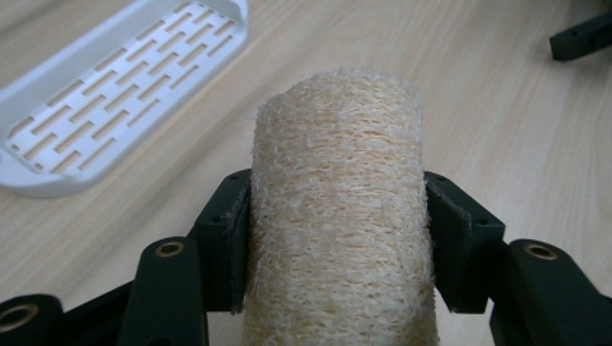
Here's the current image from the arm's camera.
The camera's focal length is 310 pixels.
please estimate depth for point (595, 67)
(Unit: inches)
8.3 in
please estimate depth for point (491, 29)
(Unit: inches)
8.7 in
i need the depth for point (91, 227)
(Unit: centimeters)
14.6 cm
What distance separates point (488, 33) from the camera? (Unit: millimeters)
220 mm
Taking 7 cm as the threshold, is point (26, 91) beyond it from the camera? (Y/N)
Y
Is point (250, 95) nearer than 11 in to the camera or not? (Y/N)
Y
